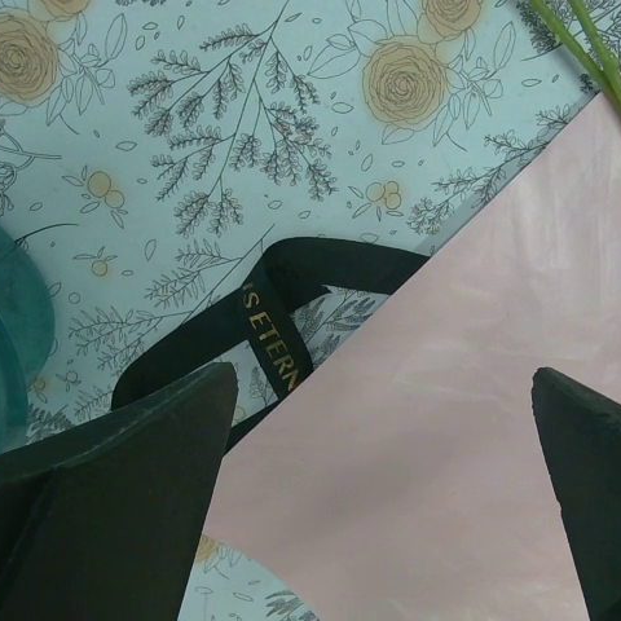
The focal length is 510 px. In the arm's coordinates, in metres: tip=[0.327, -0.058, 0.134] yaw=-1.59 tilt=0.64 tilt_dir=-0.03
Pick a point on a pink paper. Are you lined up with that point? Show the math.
Pink paper: at (392, 492)
Going straight down, the gripper lands at: (384, 304)
Gap right in the image ≈ 0.004 m
Gap up in the image ≈ -0.112 m
Image right, in the arm's axes = (cos(yaw), sin(yaw)) = (cos(-1.59), sin(-1.59)) = (-0.019, -1.000)
Image up, in the arm's axes = (-sin(yaw), cos(yaw)) = (1.000, -0.019)
Move = gap right * image right + gap up * image up = 0.004 * (-0.019, -1.000) + (-0.112) * (1.000, -0.019) = (-0.112, -0.002) m
Target = tip + move = (0.327, -0.058) + (-0.112, -0.002) = (0.215, -0.060) m
Length of the move = sqrt((-0.112)^2 + (-0.002)^2) = 0.112 m
Lined up (within 0.02 m)? 0.112 >= 0.02, so no
